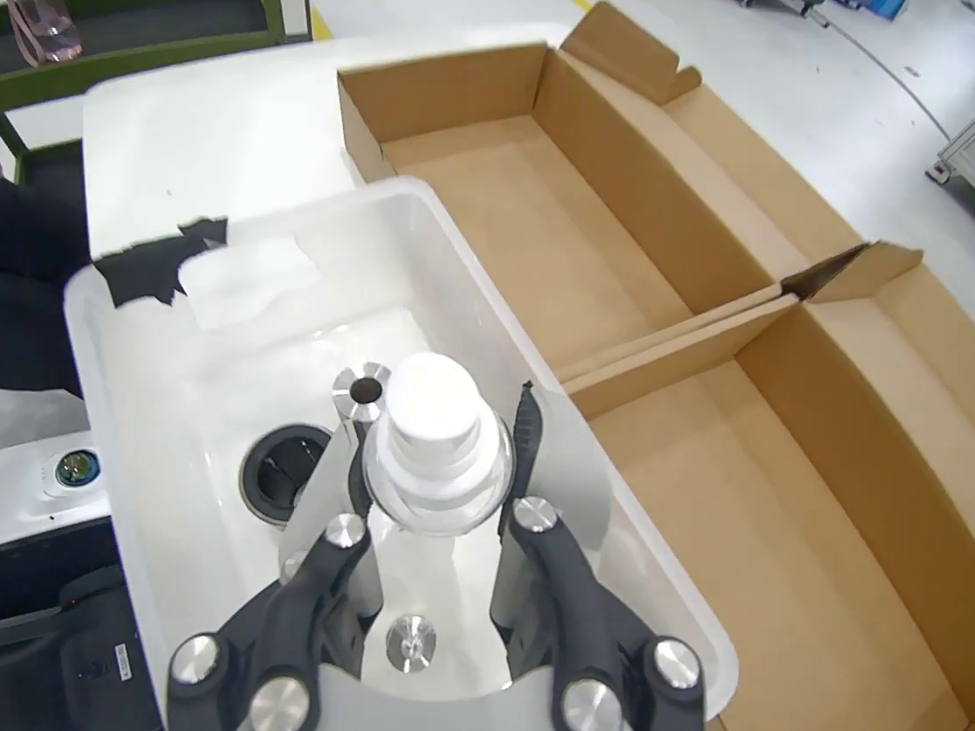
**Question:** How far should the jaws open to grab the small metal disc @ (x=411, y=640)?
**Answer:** 28 mm

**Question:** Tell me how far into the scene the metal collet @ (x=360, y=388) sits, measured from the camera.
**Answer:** 237 mm

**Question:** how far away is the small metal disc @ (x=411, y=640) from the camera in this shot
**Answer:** 236 mm

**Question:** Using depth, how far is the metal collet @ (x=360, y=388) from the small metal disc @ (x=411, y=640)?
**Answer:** 146 mm

